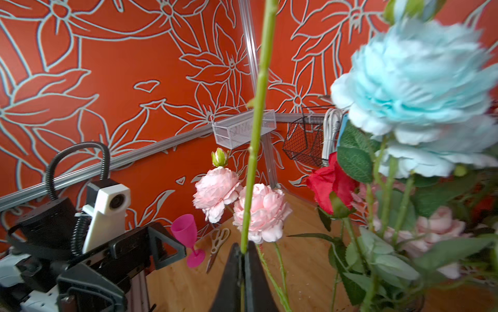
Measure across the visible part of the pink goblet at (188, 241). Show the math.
Actual size ≈ 19.2 cm
Edges: (180, 216), (196, 266)
Apparent size = √((196 − 180)² + (266 − 216)²) = 52 px
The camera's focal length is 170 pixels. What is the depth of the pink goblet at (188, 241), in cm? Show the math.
Distance from the camera = focal length × actual size / apparent size = 170 × 19.2 / 52 = 62.8 cm
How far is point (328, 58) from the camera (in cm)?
55.8
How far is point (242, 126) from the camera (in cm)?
70.3
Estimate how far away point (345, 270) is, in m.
0.192
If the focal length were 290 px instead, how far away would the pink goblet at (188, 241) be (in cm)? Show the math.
Distance from the camera = focal length × actual size / apparent size = 290 × 19.2 / 52 = 107.1 cm
